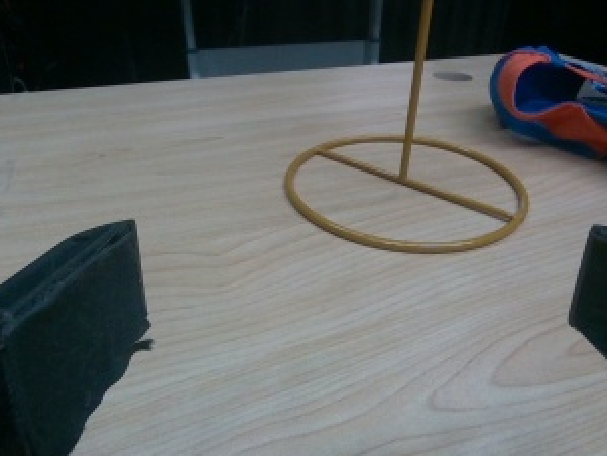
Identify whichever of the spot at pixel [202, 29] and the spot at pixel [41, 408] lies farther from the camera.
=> The spot at pixel [202, 29].
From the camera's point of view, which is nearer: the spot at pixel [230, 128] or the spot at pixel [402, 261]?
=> The spot at pixel [402, 261].
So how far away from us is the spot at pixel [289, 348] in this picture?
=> Approx. 0.178 meters.
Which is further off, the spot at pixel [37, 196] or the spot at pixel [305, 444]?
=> The spot at pixel [37, 196].
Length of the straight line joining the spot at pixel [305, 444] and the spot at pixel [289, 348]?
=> Approx. 0.042 meters.
